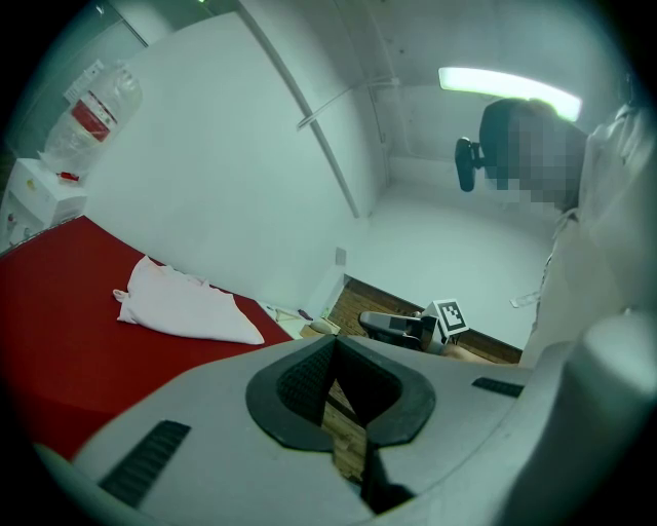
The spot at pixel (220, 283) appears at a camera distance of 0.88 meters.
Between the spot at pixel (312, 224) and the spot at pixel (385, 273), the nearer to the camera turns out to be the spot at pixel (312, 224).
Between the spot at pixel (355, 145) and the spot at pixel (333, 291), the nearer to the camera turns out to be the spot at pixel (355, 145).
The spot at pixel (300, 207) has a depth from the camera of 1.22 meters.
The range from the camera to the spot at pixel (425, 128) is 1.29 meters.
